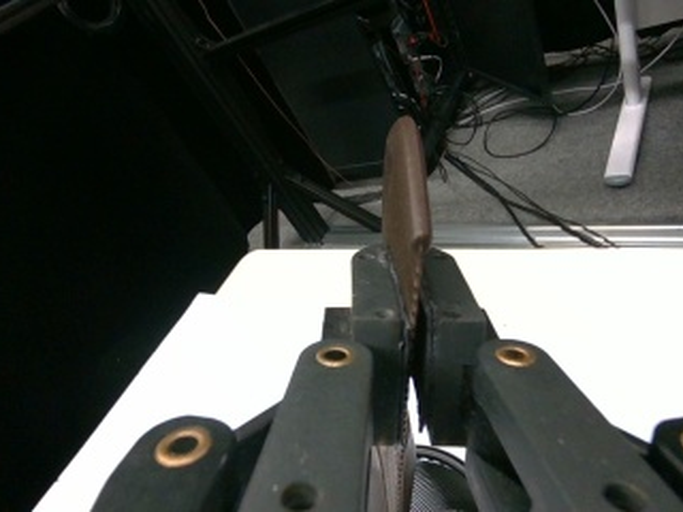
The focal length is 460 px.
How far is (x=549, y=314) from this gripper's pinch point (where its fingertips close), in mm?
296

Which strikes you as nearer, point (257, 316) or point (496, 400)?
point (496, 400)

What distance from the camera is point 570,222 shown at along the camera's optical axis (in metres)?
1.223

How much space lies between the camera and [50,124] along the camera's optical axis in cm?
111.3

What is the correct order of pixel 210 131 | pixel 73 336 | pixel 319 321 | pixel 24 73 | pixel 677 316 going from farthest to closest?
pixel 210 131 → pixel 73 336 → pixel 24 73 → pixel 319 321 → pixel 677 316

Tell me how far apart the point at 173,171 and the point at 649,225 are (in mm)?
1313

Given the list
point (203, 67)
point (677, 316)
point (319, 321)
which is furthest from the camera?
point (203, 67)

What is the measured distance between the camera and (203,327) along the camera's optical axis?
541 mm

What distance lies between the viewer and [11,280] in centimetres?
106.8

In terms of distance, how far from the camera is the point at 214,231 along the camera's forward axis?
155.4 centimetres

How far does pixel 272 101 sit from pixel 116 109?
43.1 cm

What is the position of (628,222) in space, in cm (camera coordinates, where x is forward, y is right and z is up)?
(113.6, 72.5, 8.4)

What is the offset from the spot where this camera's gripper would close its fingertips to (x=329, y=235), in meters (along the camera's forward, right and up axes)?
(1.703, -0.057, 0.088)

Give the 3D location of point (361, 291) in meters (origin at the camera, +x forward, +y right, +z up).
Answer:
(0.090, 0.004, -0.007)

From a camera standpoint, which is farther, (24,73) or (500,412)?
(24,73)

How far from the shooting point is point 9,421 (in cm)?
107.4

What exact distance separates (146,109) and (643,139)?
4.698 ft

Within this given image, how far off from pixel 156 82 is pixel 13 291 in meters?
0.676

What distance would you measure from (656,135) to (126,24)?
4.945ft

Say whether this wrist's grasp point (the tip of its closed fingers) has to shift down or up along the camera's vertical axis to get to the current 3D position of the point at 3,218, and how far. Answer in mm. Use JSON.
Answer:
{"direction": "up", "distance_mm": 91}

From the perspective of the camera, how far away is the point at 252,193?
1.663m

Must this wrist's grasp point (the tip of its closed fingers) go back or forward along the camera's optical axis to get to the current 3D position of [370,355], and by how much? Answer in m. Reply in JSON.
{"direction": "back", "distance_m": 0.039}

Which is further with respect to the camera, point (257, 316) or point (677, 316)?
point (257, 316)

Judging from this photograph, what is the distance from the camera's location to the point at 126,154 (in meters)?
1.283

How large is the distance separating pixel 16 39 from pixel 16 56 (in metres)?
0.036

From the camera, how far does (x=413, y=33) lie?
5.599 feet

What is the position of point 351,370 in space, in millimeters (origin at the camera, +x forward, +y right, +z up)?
(70, 2, -17)
